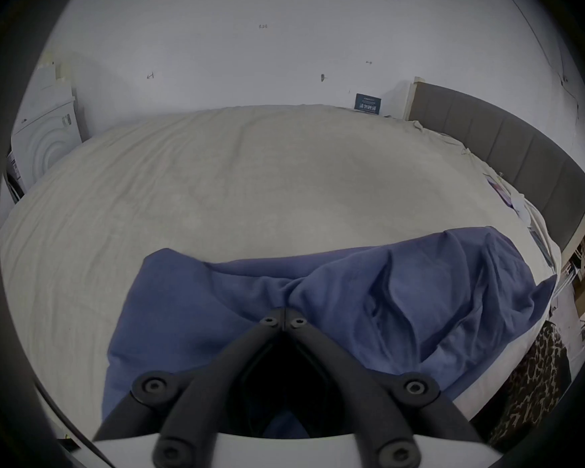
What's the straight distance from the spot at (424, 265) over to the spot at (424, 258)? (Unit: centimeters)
0.8 centimeters or so.

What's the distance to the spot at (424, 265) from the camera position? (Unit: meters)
Estimated at 0.149 meters.

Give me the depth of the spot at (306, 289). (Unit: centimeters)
That's 11.8 centimeters.

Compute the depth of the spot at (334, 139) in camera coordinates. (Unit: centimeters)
Somewhere near 39.5 centimeters.

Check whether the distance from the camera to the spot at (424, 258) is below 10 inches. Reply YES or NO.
YES

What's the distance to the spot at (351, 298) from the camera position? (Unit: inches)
The depth is 4.8 inches.

